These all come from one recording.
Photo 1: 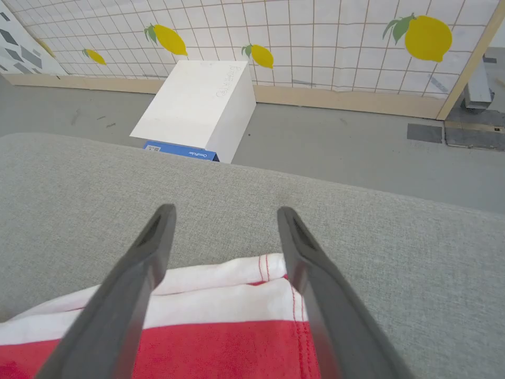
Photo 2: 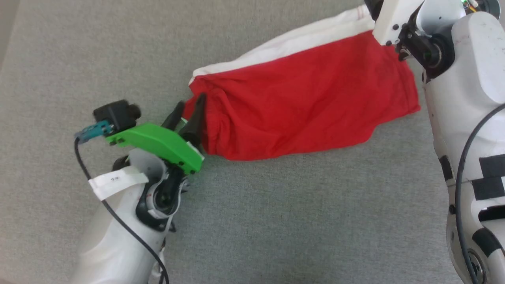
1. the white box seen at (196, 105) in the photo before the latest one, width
Approximately 266 millimetres.
